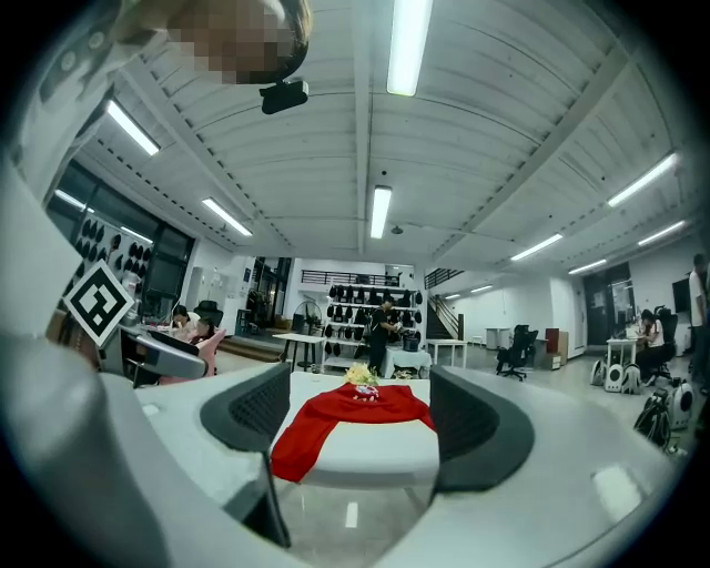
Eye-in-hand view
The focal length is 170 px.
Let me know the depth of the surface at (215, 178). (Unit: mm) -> About 1627 millimeters from the camera.
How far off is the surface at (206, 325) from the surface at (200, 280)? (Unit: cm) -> Estimated: 238.9 centimeters.
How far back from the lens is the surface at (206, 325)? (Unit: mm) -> Maybe 1448 millimeters.
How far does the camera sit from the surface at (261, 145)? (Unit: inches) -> About 56.6 inches.
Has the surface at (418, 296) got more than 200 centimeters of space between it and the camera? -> yes
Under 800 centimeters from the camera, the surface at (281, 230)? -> yes
